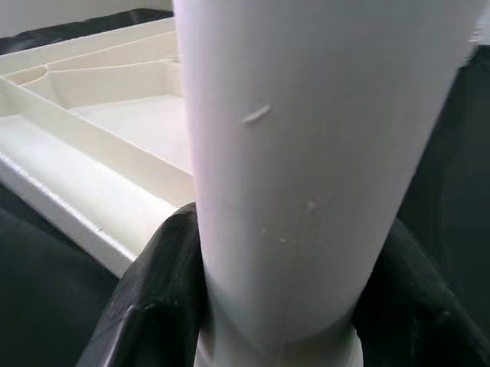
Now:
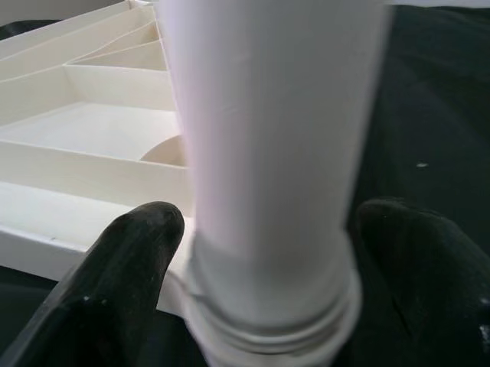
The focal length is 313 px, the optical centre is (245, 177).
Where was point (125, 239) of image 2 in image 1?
on the gripper
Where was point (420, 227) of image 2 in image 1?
on the gripper
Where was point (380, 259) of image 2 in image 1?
on the gripper
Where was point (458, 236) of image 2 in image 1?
on the gripper
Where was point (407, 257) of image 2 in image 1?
on the gripper
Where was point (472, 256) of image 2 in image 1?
on the gripper
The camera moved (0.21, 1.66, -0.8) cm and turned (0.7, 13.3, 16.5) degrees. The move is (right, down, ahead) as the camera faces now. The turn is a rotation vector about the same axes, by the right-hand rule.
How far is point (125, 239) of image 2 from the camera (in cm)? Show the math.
Same point in image 1: it moves with the camera, so can't triangulate
Depth: about 6.9 cm
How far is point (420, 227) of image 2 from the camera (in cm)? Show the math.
Same point in image 1: it moves with the camera, so can't triangulate
Depth: about 7.2 cm
